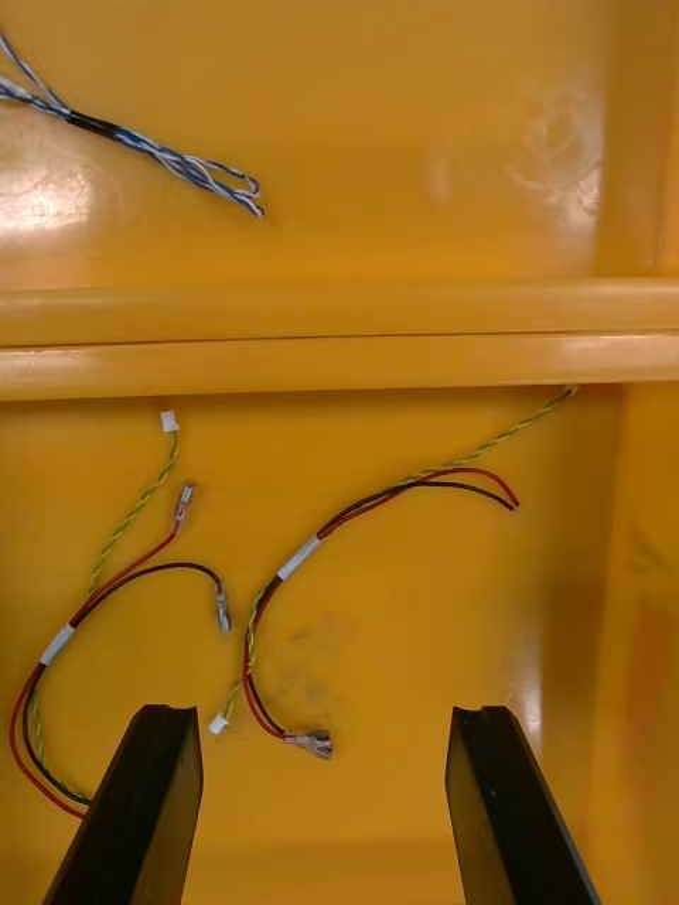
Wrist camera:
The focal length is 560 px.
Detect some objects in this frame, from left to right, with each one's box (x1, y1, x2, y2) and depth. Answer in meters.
blue white twisted cable: [0, 34, 265, 216], 0.206 m
yellow plastic bin: [0, 0, 679, 905], 0.215 m
red black wire harness: [10, 482, 231, 817], 0.240 m
red black wire harness: [242, 467, 519, 759], 0.256 m

